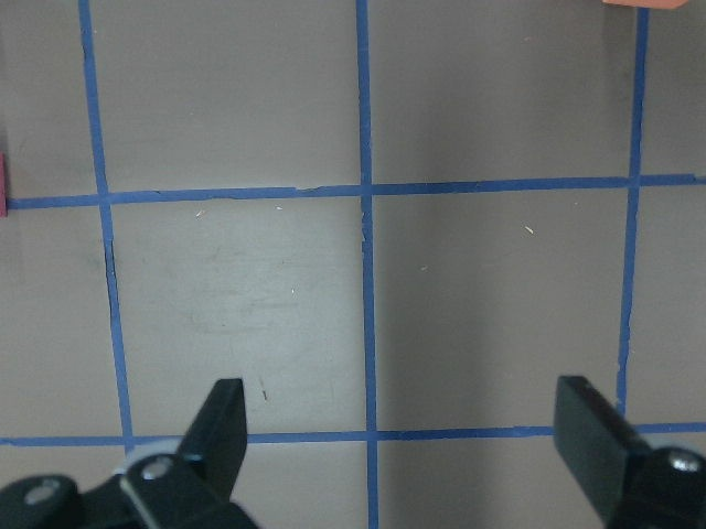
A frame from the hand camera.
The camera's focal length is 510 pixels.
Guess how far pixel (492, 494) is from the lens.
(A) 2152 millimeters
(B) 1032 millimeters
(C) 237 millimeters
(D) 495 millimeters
(D) 495 millimeters
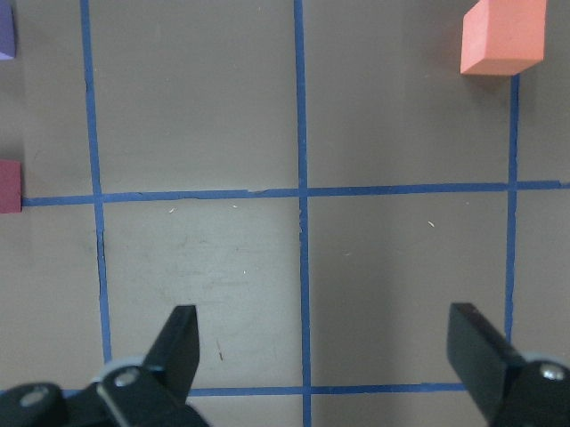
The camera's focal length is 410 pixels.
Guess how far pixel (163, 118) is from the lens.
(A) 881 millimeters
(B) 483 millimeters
(B) 483 millimeters
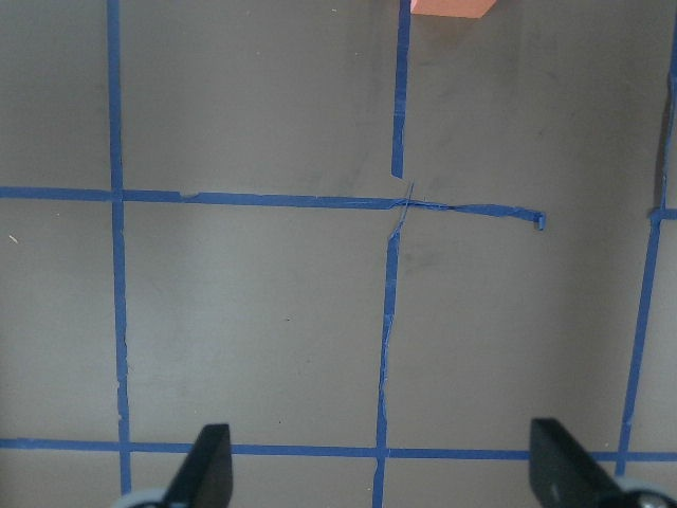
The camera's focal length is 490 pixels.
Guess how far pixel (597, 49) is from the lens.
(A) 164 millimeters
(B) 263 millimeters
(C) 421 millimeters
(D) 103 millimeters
(C) 421 millimeters
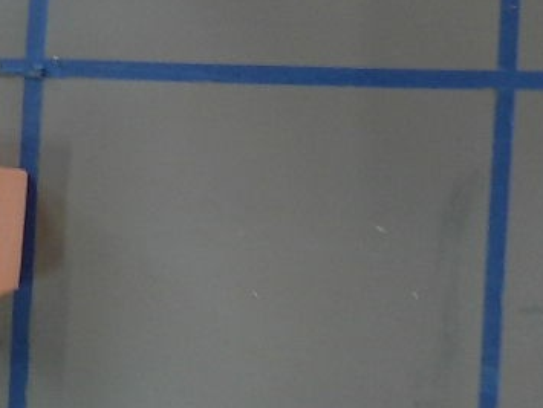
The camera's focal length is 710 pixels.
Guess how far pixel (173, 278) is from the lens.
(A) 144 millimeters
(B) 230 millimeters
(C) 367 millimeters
(C) 367 millimeters
